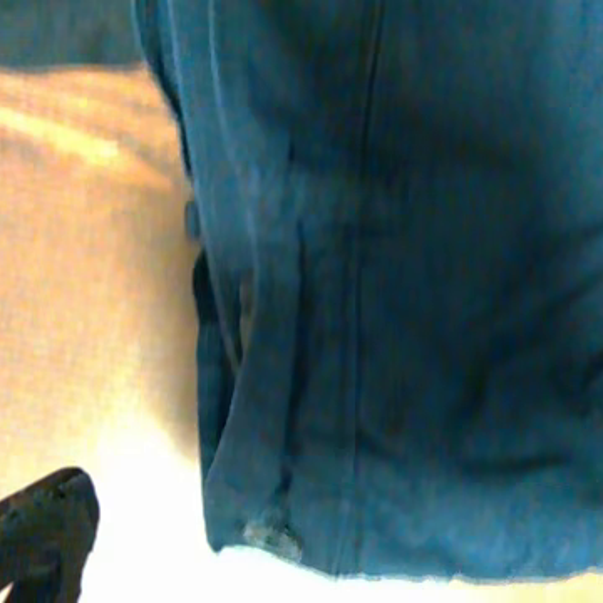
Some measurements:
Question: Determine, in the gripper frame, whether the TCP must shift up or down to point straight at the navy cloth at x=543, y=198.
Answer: Up.

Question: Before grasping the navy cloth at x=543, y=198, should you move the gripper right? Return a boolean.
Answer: True

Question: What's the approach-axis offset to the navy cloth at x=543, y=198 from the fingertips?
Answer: 116 millimetres.

